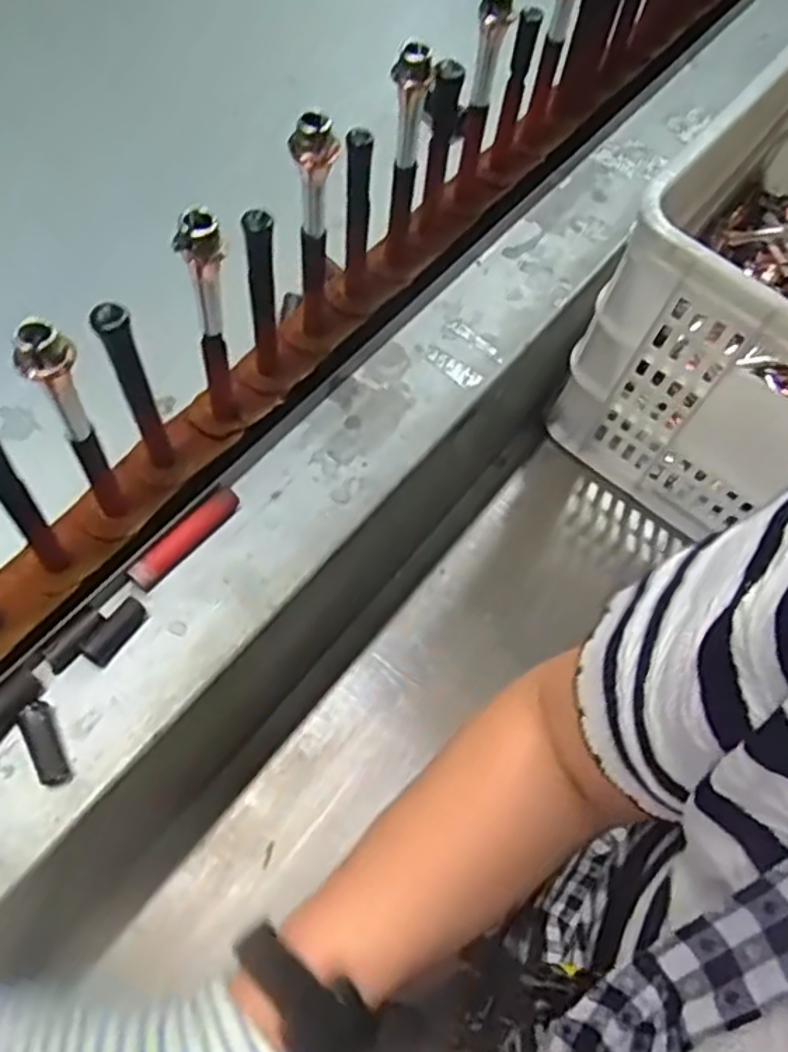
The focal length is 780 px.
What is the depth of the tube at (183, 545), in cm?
53.5
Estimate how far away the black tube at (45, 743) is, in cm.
46.7
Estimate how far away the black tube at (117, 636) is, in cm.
50.3
